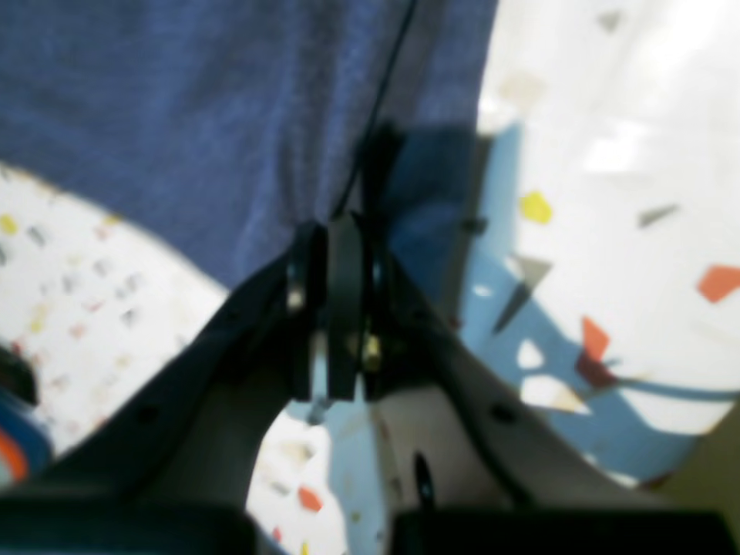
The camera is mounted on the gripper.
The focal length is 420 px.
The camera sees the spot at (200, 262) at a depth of 0.14 m.
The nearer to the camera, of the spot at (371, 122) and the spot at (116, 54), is the spot at (371, 122).
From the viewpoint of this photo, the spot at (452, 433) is 0.07 m away.
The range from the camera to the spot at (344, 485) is 0.16 m.
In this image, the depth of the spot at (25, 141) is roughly 0.16 m.
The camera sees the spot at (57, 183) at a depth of 0.16 m.
